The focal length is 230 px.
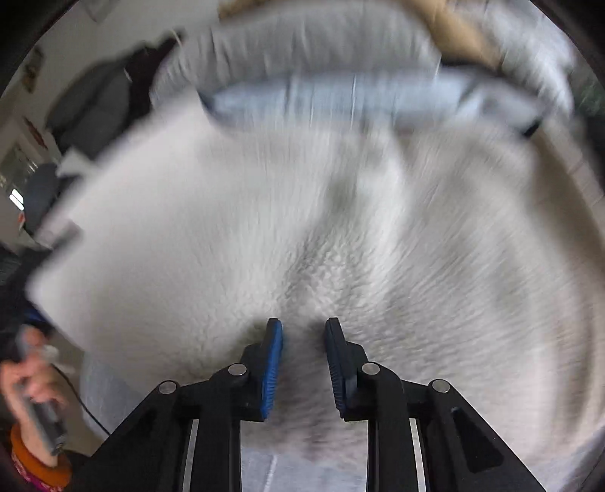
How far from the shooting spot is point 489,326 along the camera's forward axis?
0.116 meters

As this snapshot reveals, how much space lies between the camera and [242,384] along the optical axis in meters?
0.076

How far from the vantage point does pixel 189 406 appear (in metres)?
0.063

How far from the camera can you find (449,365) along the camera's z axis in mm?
110

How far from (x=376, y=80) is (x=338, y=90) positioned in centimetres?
6.3

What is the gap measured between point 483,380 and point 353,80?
16.25 inches

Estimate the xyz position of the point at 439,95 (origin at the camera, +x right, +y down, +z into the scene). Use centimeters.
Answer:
(19.7, -24.4, 22.8)

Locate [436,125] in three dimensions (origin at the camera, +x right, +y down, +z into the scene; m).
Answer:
(0.171, -0.180, 0.225)

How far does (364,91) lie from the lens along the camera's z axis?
0.909 ft

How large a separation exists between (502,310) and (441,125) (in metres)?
0.242

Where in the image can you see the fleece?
[302,227]

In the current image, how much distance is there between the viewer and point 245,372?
8.0cm

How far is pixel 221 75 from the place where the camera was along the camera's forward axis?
39.2 centimetres

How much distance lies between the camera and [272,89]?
0.380 metres
